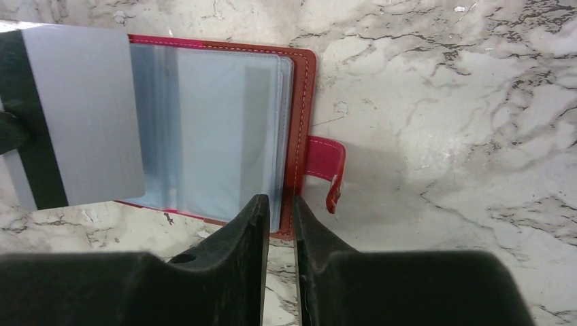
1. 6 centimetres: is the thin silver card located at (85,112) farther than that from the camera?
yep
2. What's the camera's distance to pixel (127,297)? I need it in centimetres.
approximately 3.1 centimetres
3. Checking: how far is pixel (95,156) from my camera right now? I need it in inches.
approximately 5.5 inches
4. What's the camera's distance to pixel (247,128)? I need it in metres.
approximately 0.151 metres
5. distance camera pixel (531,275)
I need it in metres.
approximately 0.146 metres
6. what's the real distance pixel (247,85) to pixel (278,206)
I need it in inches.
approximately 2.6 inches
